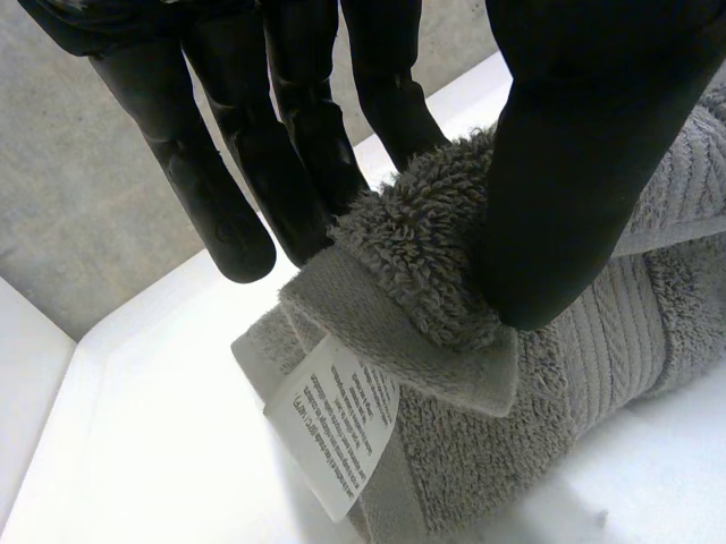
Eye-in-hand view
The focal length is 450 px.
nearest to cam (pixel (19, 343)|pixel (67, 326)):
Pixel (19, 343)
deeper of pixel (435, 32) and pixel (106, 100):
Pixel (435, 32)
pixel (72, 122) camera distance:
54 cm
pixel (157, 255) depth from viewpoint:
63 cm
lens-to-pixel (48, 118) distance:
53 cm
